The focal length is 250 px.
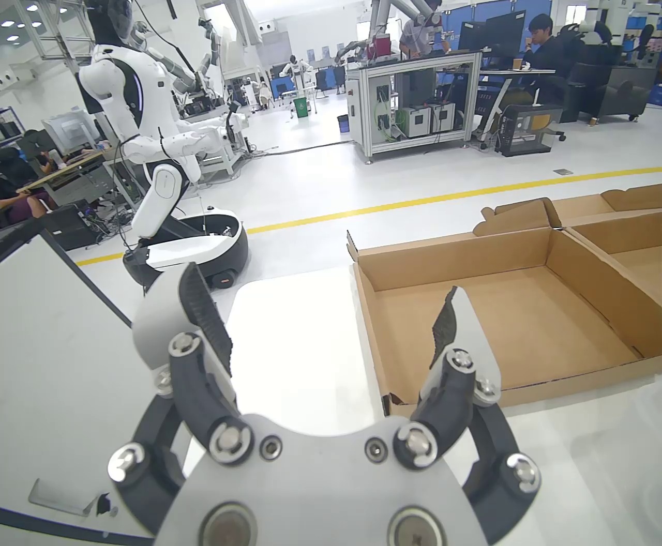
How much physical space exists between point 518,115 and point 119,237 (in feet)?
13.901

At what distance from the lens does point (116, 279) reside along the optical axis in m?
1.944

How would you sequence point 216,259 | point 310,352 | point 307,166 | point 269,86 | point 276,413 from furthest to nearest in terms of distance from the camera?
point 269,86 → point 307,166 → point 216,259 → point 310,352 → point 276,413

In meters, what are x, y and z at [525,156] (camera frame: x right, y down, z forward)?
(2.025, -1.201, 2.342)

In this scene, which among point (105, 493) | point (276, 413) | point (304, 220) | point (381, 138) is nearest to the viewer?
point (276, 413)

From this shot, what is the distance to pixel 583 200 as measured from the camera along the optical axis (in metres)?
0.564

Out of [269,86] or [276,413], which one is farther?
[269,86]

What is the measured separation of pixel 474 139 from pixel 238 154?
3.200 meters

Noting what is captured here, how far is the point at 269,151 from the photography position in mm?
4031

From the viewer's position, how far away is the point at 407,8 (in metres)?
2.460

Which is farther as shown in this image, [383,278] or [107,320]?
[107,320]

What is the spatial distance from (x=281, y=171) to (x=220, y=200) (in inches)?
34.81

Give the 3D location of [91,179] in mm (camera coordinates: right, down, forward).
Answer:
(-2873, -1205, 2888)

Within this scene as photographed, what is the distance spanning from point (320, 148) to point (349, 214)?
2118 mm

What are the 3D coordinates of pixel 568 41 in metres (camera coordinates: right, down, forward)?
(2.430, -2.329, 2.052)

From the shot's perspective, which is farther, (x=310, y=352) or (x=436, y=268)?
(x=436, y=268)

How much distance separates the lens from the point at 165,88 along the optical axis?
1110mm

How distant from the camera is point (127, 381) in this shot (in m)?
0.489

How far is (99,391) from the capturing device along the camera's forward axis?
429mm

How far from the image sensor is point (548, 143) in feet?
7.683

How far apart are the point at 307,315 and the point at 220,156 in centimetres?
359.3

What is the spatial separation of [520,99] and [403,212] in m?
2.061

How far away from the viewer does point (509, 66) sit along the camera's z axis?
2.193 metres
